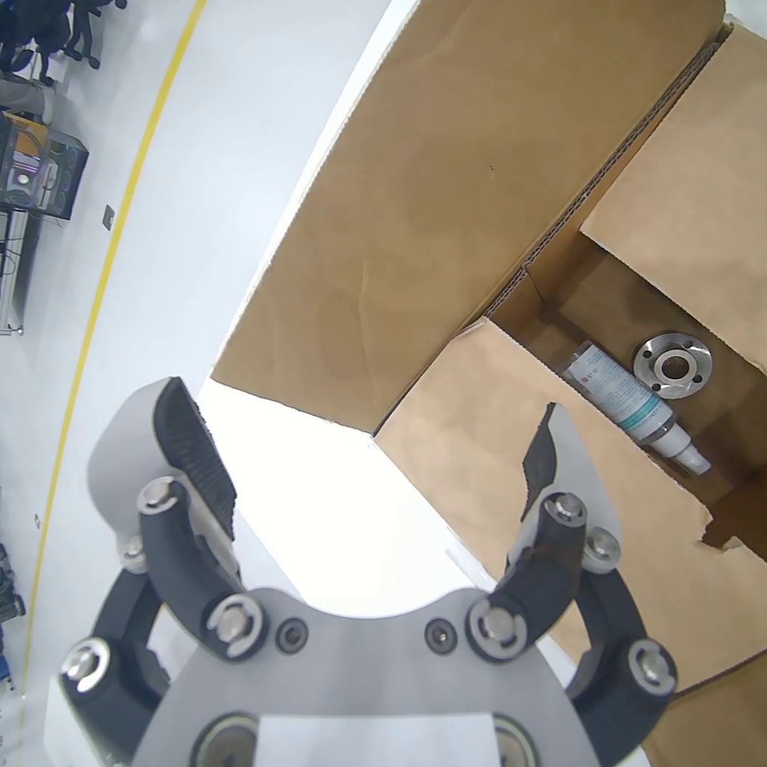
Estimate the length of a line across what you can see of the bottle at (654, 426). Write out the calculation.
Real span ~ 15.2 cm
Edges: (573, 354), (706, 471)
Apparent span = sqrt((706 - 573)**2 + (471 - 354)**2) = 177 px
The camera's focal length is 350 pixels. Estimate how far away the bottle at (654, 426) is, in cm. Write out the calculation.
Depth = focal length * real span / apparent span = 350 * 15.2 / 177 = 30.1 cm
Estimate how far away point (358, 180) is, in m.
0.152
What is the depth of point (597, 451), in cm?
18.9
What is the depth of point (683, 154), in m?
0.170
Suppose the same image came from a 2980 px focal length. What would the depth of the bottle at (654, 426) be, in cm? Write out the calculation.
Depth = focal length * real span / apparent span = 2980 * 15.2 / 177 = 255.9 cm
